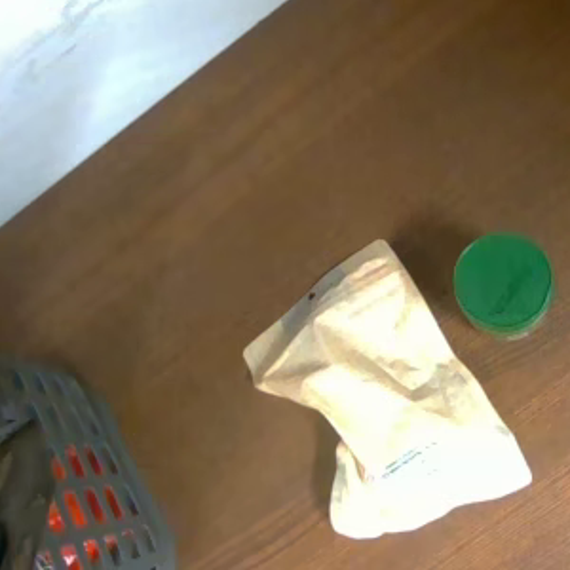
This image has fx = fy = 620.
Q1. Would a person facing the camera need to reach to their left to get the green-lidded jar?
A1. yes

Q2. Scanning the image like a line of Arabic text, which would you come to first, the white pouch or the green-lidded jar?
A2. the green-lidded jar

